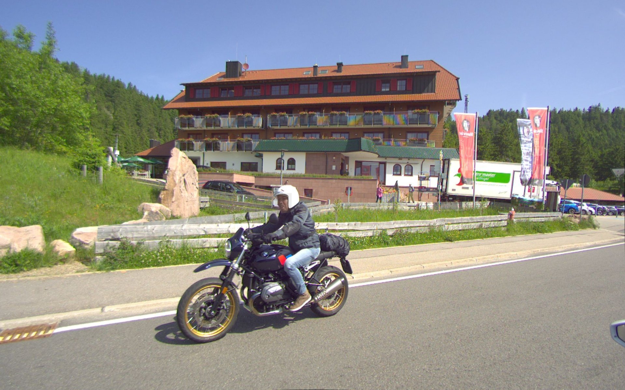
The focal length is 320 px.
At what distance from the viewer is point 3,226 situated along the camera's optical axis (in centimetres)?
606

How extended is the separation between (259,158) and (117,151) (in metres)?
18.6

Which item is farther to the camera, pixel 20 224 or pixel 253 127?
pixel 253 127

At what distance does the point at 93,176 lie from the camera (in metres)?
10.6

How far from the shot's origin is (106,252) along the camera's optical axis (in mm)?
6036

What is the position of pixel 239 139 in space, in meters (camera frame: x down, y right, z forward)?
(-6.95, -9.46, 39.92)

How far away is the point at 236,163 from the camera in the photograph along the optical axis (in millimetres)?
42114

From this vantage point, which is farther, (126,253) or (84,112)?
(84,112)

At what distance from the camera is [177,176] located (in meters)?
11.2

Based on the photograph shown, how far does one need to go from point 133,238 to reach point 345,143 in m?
26.7

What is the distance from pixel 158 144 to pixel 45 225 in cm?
4995

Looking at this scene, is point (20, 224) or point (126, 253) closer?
point (126, 253)

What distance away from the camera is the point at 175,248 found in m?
6.63

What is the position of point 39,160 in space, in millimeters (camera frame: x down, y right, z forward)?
(-1148, -8872, 10343)

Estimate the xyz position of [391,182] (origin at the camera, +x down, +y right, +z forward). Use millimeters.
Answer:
(-1598, 8464, 35487)

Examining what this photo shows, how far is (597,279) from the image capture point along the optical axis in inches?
245

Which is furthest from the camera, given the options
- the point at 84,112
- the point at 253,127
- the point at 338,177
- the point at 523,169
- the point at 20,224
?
the point at 253,127

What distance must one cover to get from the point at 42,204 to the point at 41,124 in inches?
344

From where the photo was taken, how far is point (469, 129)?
18753 mm

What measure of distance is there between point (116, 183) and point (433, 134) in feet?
108

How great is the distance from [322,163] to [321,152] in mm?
1132

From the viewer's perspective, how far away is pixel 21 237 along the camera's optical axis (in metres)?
6.07

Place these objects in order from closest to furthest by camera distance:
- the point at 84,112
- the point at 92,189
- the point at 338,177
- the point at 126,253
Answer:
1. the point at 126,253
2. the point at 92,189
3. the point at 84,112
4. the point at 338,177
